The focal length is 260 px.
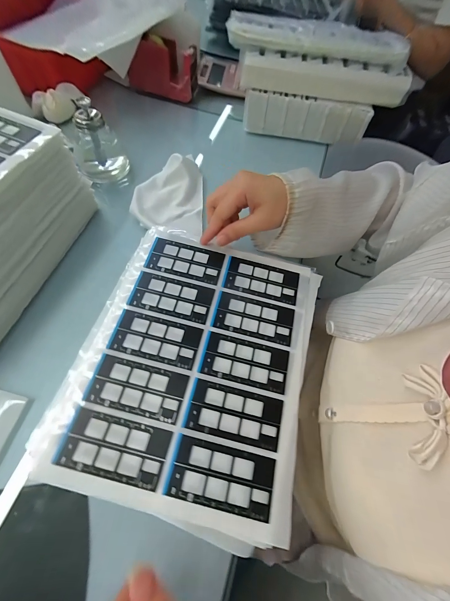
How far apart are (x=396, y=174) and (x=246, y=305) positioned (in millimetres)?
271

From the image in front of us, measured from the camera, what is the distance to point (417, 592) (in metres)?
0.169

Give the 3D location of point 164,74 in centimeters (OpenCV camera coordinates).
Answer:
(-11.7, -43.5, 50.3)

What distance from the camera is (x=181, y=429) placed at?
0.238 metres

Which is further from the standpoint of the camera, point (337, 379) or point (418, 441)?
point (337, 379)

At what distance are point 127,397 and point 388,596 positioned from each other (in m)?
0.251

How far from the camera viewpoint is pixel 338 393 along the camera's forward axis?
28.1cm

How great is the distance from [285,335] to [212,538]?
187 mm

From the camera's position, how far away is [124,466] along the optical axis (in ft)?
0.723

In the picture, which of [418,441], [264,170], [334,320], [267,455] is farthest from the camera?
[264,170]

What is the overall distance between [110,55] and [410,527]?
0.662 m

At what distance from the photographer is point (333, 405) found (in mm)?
281

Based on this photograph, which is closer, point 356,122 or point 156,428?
point 156,428

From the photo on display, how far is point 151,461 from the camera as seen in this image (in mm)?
223

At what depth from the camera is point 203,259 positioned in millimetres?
321

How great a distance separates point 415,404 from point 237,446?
0.500ft

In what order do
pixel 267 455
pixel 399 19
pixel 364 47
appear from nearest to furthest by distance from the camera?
pixel 267 455
pixel 364 47
pixel 399 19

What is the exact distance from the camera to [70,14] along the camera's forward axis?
22.36 inches

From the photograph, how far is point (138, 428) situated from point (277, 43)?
1.844 ft

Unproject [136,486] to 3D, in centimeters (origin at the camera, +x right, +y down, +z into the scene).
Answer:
(-7.3, 15.2, 21.4)

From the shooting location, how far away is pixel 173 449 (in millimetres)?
229

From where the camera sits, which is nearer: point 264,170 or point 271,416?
point 271,416

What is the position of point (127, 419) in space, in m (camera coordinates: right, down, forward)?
(-0.089, 0.108, 0.237)
